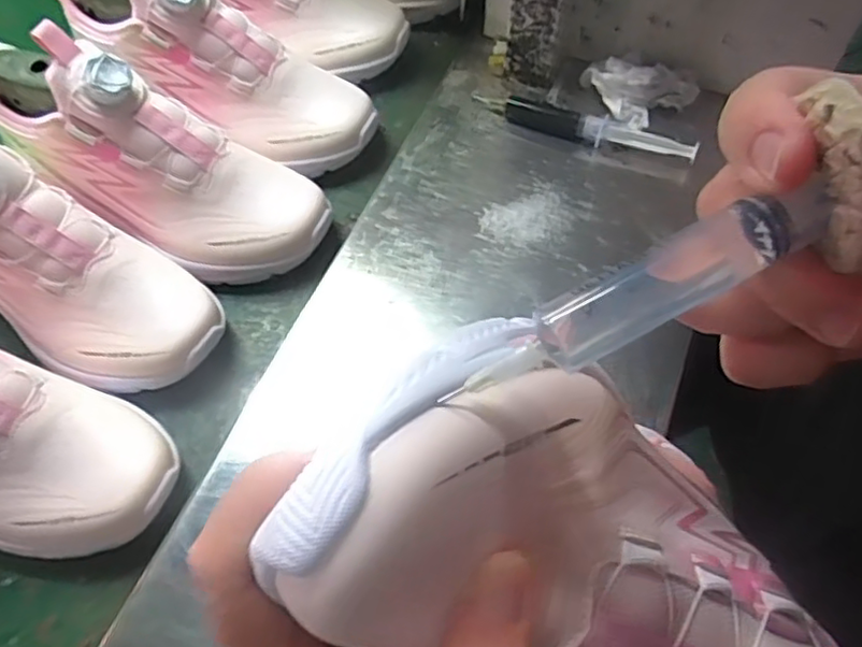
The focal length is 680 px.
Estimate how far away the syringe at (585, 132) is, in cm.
52.1
